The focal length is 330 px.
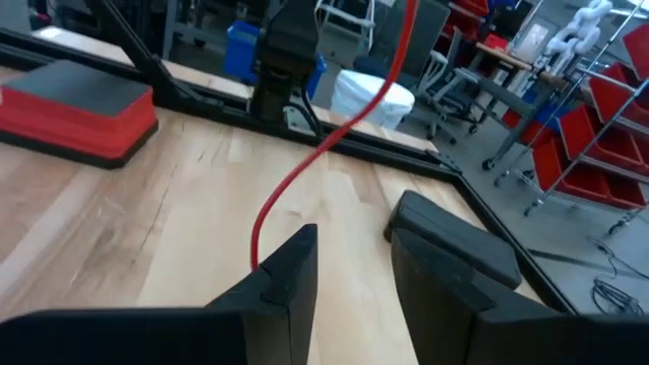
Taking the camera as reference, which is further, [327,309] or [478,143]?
[478,143]

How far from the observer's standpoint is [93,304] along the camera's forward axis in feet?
0.716

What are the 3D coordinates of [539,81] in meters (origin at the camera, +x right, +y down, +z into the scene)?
(1.957, -0.941, 2.977)

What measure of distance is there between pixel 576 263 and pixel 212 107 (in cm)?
276.0

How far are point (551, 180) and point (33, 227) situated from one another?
10.232 ft

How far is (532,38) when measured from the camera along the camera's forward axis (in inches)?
141.48

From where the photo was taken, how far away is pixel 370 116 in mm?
1604

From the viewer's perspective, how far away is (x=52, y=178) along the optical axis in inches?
11.36

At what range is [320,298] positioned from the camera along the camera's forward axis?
0.292 metres

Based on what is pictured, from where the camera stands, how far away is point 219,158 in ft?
1.341

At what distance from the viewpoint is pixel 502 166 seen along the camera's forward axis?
129.06 inches

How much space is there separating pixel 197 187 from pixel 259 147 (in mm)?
134

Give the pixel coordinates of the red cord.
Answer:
(330, 139)

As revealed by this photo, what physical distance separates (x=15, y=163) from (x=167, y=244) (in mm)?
156

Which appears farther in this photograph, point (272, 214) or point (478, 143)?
point (478, 143)

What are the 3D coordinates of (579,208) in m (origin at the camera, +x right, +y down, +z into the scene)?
(2.578, 0.243, 3.308)

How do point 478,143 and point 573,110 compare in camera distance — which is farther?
point 478,143

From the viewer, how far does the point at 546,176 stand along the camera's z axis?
8.771 ft
